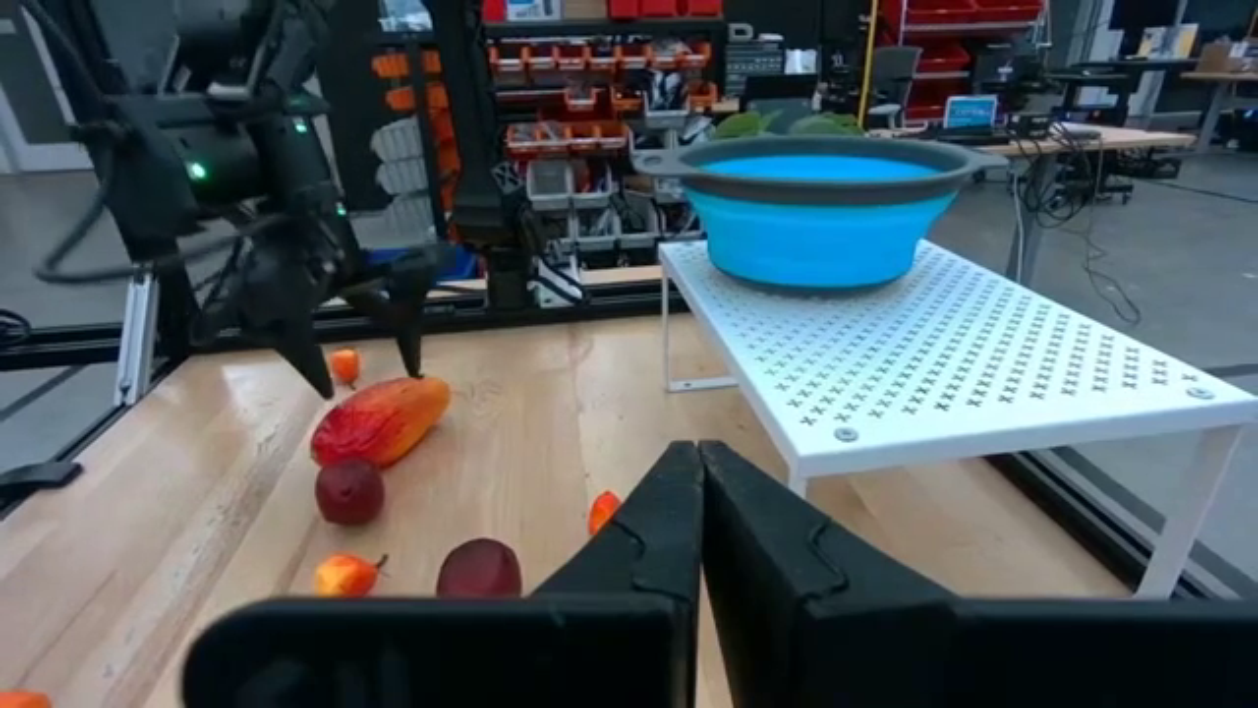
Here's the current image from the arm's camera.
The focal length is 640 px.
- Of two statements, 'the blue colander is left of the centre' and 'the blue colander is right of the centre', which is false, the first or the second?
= the first
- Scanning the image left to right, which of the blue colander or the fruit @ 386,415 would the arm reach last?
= the blue colander
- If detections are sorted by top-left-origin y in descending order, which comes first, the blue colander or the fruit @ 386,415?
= the fruit
